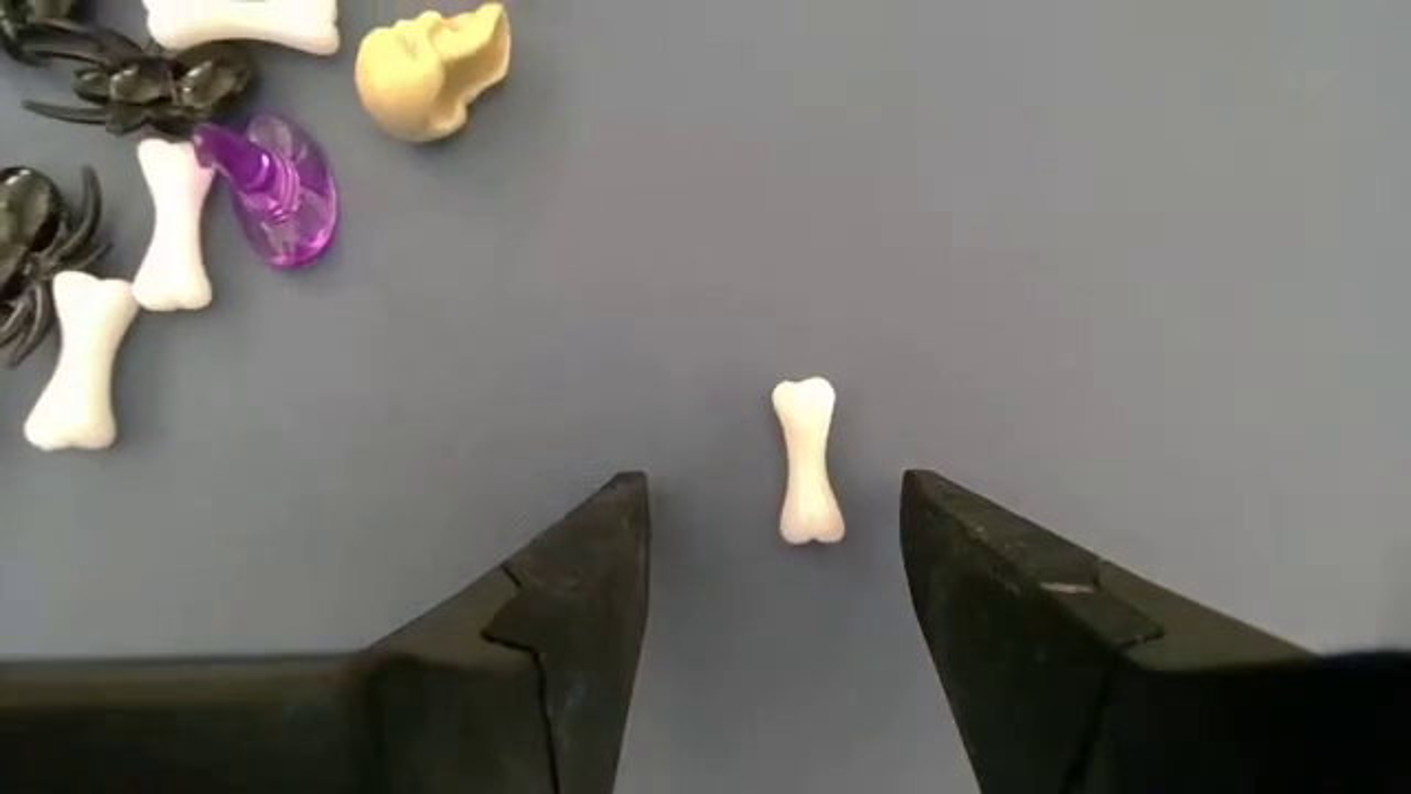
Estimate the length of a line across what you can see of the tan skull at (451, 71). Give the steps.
True size ≈ 2.3 cm
Endpoints: (357, 90), (511, 59)
Apparent size = √((511 − 357)² + (90 − 59)²) = 157 px
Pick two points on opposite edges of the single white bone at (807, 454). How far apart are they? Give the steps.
True size ≈ 2.5 cm
Endpoints: (802, 380), (813, 541)
Apparent size = √((813 − 802)² + (541 − 380)²) = 161 px
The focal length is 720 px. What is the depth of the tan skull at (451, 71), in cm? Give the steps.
Depth = focal length × true size ÷ apparent size = 720 × 2.3 ÷ 157 = 10.5 cm
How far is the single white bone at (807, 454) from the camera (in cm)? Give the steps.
Depth = focal length × true size ÷ apparent size = 720 × 2.5 ÷ 161 = 11.2 cm
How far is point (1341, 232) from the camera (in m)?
0.13
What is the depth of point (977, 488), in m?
0.12
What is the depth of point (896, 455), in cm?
11.4
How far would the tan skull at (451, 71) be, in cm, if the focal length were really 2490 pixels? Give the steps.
Depth = focal length × true size ÷ apparent size = 2490 × 2.3 ÷ 157 = 36.5 cm
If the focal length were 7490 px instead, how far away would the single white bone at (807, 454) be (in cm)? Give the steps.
Depth = focal length × true size ÷ apparent size = 7490 × 2.5 ÷ 161 = 116.3 cm
